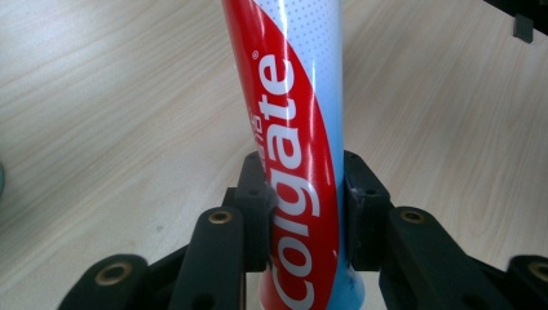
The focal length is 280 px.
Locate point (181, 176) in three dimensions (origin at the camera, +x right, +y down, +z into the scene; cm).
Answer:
(-5.7, 1.3, 17.1)

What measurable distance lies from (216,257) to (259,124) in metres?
0.038

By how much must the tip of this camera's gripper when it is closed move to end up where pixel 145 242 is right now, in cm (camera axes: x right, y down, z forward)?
(-7.9, 4.0, 3.8)

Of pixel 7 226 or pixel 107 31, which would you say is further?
pixel 107 31

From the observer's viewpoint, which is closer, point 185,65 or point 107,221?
point 107,221

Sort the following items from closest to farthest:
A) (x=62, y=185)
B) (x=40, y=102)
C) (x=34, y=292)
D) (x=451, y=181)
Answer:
(x=34, y=292) → (x=62, y=185) → (x=40, y=102) → (x=451, y=181)

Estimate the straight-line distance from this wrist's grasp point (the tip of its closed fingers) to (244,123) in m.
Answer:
0.093

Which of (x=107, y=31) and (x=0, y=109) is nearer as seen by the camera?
(x=0, y=109)

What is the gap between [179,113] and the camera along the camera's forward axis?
19.1 centimetres

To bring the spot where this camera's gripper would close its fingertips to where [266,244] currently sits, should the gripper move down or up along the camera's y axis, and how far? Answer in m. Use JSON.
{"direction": "down", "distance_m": 0.018}

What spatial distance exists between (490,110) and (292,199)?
253 millimetres

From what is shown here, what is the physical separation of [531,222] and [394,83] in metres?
0.142

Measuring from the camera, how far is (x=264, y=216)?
77 mm

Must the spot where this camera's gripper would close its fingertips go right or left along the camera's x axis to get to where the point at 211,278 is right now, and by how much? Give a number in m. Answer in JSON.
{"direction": "left", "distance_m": 0.022}

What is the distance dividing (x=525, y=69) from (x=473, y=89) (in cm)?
8.1

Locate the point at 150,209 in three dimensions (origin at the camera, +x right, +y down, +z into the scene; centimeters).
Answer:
(-7.0, 3.1, 15.9)

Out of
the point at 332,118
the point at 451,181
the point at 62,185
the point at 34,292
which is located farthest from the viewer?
the point at 451,181

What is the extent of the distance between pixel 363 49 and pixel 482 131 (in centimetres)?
12.1

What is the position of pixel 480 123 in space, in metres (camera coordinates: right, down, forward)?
(0.174, -0.027, 0.235)

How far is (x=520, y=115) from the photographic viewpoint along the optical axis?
248 millimetres

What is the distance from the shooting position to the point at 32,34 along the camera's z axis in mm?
199

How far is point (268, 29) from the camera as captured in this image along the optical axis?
0.232 ft

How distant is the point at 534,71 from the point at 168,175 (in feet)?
1.174

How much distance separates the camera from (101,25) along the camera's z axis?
214 mm

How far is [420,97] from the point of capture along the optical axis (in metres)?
0.238

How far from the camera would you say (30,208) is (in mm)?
149

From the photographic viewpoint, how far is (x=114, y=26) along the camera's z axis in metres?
0.216
